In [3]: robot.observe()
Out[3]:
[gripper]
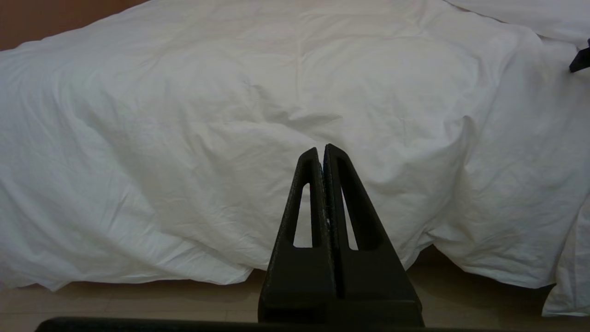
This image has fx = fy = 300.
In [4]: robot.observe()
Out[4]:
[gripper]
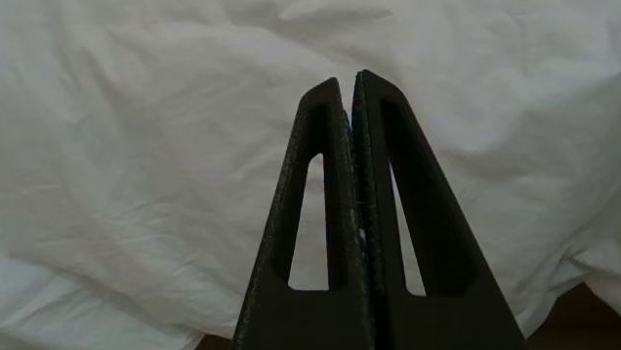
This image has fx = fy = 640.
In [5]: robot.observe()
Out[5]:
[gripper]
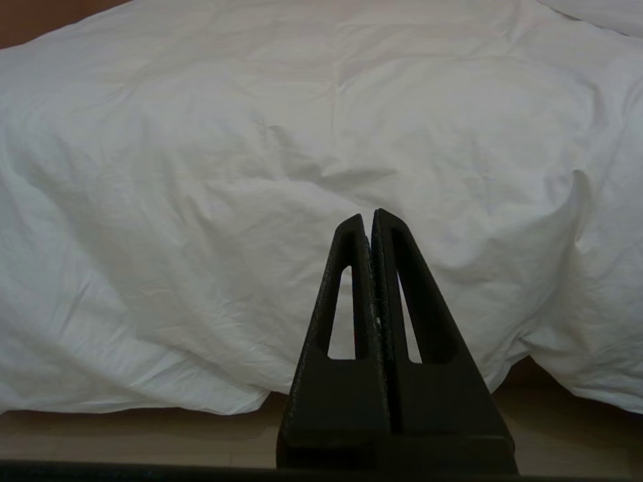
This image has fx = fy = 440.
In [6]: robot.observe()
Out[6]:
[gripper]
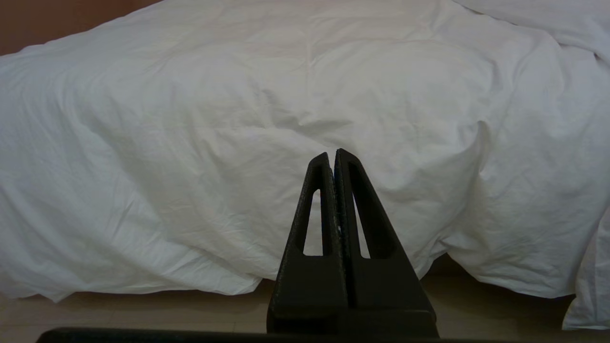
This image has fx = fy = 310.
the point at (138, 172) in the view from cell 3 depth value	21.8 in
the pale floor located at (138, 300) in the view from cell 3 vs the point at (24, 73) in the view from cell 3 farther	the pale floor located at (138, 300) in the view from cell 3
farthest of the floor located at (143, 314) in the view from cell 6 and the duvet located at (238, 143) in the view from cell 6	the floor
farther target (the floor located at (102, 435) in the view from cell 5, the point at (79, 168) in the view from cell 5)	the floor located at (102, 435) in the view from cell 5
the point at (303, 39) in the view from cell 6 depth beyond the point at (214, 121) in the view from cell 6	6.8 in
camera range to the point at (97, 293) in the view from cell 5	23.0 in
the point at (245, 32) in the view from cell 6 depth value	29.9 in
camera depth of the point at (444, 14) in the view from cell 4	19.8 in
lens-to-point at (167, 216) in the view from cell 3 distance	22.6 in
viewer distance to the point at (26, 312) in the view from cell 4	23.8 in
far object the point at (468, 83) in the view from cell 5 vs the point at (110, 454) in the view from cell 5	the point at (110, 454) in the view from cell 5
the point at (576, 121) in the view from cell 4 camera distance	19.8 in
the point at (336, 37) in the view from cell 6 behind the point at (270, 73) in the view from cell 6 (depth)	5.6 in
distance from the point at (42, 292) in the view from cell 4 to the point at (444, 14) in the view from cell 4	17.5 in
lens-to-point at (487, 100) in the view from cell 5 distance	21.0 in
